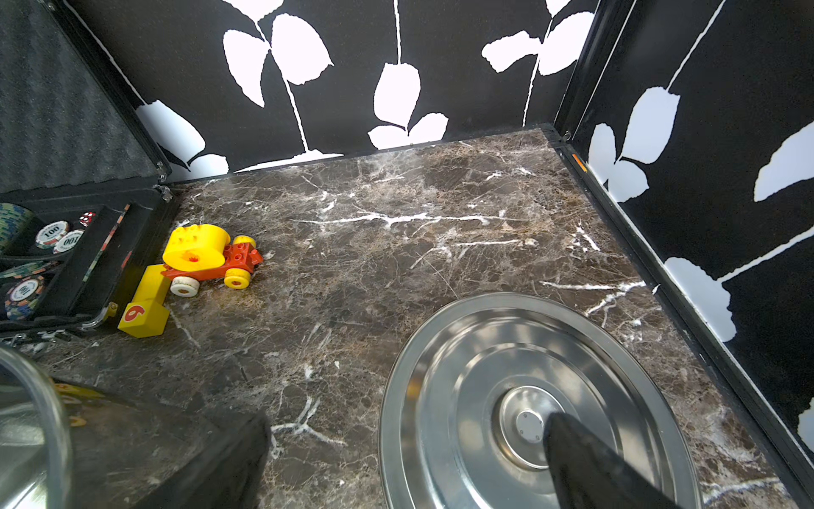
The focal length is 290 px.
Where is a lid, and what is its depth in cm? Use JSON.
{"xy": [507, 359], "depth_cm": 27.6}
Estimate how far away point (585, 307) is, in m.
0.320
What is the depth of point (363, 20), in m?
0.375
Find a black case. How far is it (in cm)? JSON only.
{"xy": [83, 160], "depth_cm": 39.6}
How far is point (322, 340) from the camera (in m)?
0.316
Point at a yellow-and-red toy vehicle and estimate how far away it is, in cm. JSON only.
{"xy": [199, 257], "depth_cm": 32.3}
